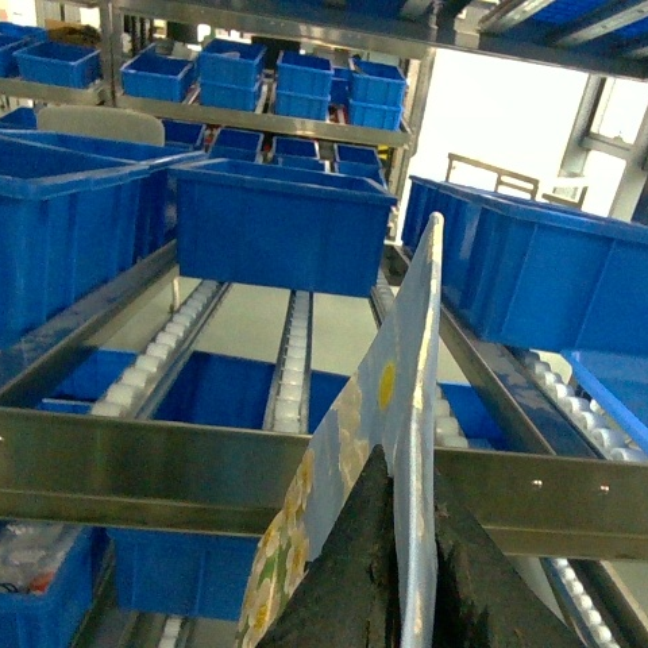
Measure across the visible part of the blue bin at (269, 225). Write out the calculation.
True size ≈ 30.2 cm
Endpoints: (178, 214), (382, 239)
Apparent size = √((382 - 178)² + (239 - 214)²) = 206 px
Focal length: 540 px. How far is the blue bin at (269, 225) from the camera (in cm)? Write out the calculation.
Depth = focal length · true size / apparent size = 540 · 30.2 / 206 = 79.2 cm
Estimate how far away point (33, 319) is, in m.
0.538
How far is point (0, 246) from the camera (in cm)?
48.8
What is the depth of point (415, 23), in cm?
102.9
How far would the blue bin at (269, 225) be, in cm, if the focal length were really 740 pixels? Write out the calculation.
Depth = focal length · true size / apparent size = 740 · 30.2 / 206 = 108.5 cm
